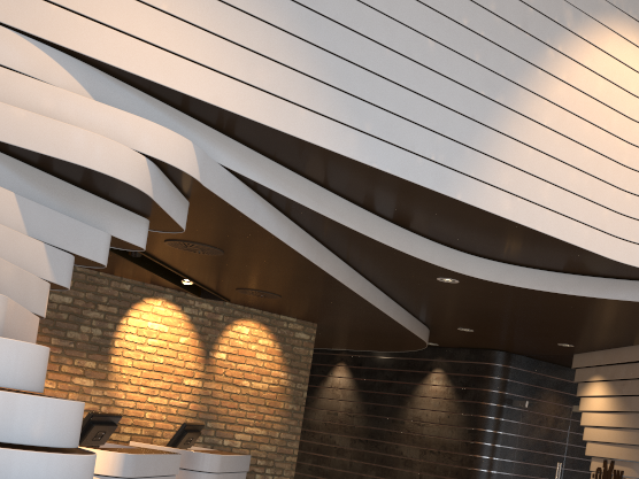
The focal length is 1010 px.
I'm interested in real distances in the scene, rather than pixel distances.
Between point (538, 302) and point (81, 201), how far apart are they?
484cm

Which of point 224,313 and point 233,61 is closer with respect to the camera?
point 233,61

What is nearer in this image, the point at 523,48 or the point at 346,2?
the point at 346,2

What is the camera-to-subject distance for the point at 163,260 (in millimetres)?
8977

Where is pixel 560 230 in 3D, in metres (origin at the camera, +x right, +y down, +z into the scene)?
(1.72, -0.07, 7.26)

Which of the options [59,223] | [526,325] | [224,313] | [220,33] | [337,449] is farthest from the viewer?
[337,449]

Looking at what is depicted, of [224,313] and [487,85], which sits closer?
[487,85]

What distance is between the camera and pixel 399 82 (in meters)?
6.39

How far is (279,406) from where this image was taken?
11.8 m

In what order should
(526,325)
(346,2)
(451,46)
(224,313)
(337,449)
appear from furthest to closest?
(337,449), (224,313), (526,325), (451,46), (346,2)

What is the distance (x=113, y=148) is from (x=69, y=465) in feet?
6.81

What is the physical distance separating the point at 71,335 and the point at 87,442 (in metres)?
2.71

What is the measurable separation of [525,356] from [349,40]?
8.23 meters

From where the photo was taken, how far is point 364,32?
6241mm

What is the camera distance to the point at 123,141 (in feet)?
17.3

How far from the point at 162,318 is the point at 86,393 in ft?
3.76

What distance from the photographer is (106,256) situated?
5.62 m

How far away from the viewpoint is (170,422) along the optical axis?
35.8 ft

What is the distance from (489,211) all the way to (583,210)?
976mm

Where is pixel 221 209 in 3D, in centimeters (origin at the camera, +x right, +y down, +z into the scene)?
(-60, -17, 642)

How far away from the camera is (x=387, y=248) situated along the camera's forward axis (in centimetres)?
774

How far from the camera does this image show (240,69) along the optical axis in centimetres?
570

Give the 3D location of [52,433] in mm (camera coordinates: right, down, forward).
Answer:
(-925, 670, 3527)
